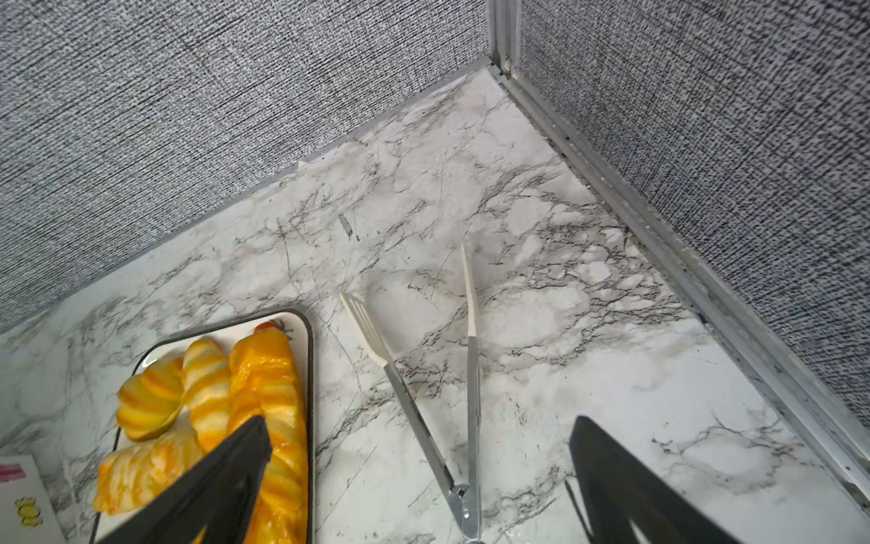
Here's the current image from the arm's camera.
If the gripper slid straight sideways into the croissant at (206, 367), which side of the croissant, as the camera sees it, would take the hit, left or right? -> right
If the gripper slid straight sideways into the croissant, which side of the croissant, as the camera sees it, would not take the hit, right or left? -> left
